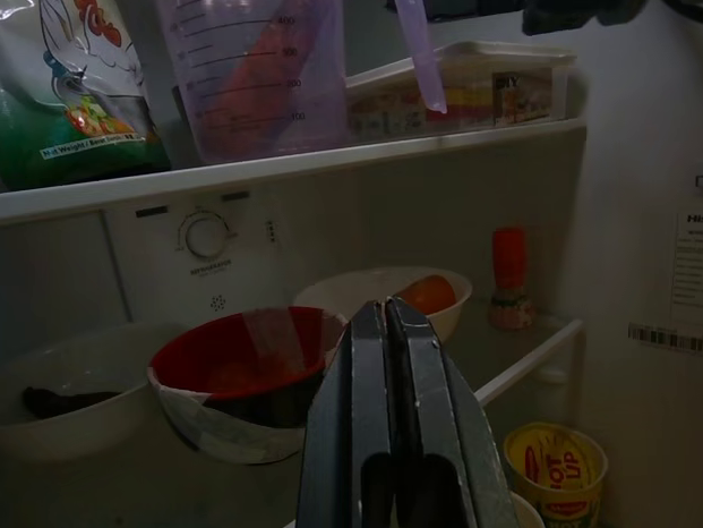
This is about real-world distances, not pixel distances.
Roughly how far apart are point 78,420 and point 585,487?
16.26 inches

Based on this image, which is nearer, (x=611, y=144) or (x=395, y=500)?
(x=395, y=500)

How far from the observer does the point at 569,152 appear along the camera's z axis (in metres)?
0.401

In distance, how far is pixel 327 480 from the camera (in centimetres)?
6.3

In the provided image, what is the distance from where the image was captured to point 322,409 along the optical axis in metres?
0.073

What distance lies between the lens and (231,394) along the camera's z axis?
248 mm

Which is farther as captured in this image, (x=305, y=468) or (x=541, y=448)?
(x=541, y=448)

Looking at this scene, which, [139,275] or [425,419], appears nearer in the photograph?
[425,419]

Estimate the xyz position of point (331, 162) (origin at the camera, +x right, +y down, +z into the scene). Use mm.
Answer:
(-10, -50, 225)

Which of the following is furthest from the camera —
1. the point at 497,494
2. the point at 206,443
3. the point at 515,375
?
the point at 515,375

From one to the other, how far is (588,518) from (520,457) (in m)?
0.076

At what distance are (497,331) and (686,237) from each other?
7.15 inches

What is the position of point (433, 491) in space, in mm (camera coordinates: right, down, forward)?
(12, 33, 65)

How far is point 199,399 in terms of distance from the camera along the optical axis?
247 millimetres

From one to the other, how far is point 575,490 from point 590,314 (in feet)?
0.556

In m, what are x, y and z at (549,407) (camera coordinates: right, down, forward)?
(0.210, 0.151, 0.474)

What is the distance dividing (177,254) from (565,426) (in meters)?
0.444

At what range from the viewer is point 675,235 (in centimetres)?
35.7

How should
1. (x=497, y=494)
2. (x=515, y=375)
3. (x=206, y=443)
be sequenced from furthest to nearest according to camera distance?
1. (x=515, y=375)
2. (x=206, y=443)
3. (x=497, y=494)

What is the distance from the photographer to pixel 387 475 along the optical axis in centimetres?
6.7

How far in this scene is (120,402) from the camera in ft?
0.964

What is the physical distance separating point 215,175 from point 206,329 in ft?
0.673

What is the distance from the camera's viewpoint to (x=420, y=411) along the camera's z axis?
0.069 meters
